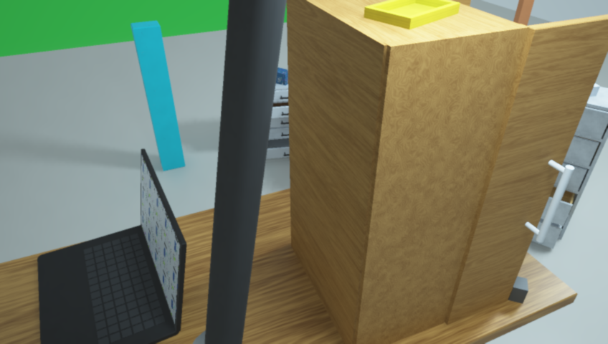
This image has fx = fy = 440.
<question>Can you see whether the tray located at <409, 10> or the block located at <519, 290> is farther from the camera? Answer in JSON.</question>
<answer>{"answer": "block"}</answer>
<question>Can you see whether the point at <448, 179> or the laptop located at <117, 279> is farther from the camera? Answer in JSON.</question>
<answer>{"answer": "laptop located at <117, 279>"}</answer>
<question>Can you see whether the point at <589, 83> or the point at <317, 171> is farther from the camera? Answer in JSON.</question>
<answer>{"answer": "point at <317, 171>"}</answer>
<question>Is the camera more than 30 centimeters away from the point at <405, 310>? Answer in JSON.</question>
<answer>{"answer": true}</answer>
